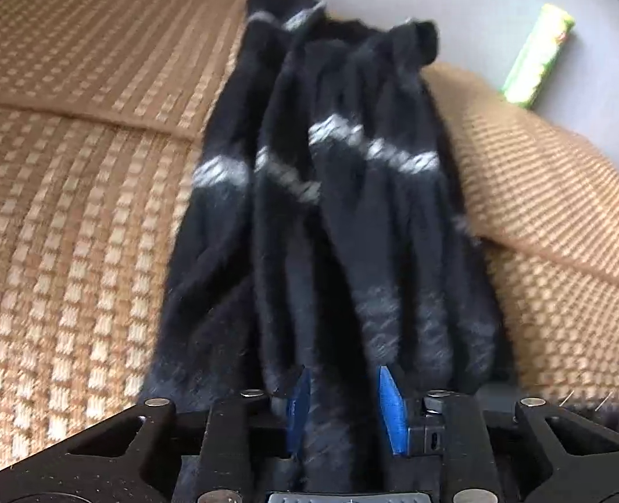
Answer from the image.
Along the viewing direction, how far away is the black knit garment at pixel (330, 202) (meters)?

It's 0.246 m away.

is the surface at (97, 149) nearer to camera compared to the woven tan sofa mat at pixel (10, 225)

no

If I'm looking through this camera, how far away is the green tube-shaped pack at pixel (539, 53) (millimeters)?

Roughly 649 mm from the viewpoint.

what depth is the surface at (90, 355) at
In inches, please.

About 7.4 in from the camera.

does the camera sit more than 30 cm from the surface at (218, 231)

no

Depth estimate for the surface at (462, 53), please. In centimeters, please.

It's roughly 70.3 cm from the lens.

